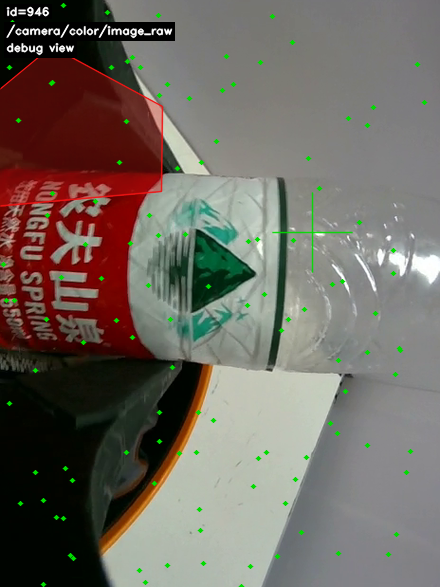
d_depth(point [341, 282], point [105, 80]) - 3.7 centimetres
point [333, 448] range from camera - 74.0 centimetres
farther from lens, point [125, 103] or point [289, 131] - point [289, 131]
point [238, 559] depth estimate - 54.8 centimetres
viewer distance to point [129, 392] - 9.9 centimetres
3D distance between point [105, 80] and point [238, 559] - 64.3 centimetres
